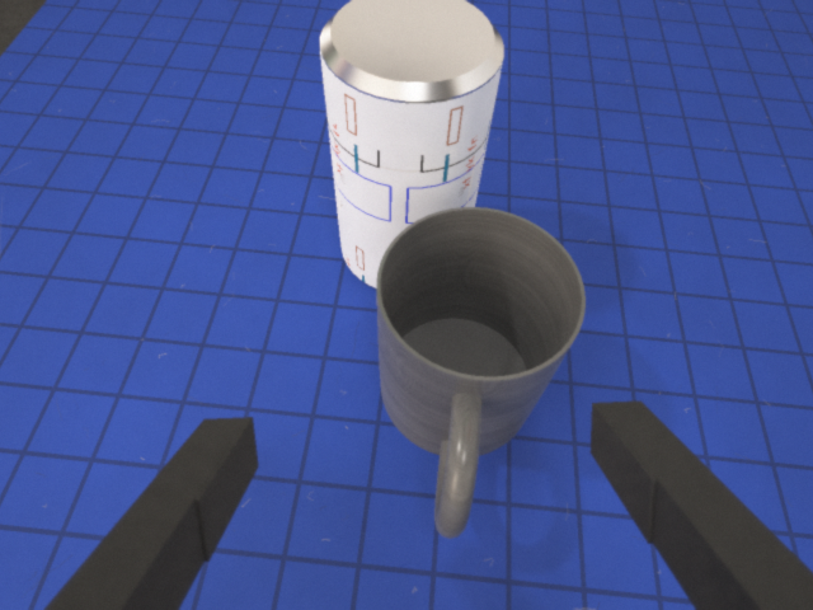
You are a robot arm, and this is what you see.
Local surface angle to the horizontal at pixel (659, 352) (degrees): 0
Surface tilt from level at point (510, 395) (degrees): 90
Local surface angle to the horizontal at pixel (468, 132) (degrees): 90
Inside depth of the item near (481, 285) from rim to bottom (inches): 3.0
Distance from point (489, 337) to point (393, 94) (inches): 5.1
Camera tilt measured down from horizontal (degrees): 57
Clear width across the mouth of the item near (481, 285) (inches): 2.7
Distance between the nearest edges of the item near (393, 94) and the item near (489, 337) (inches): 0.6
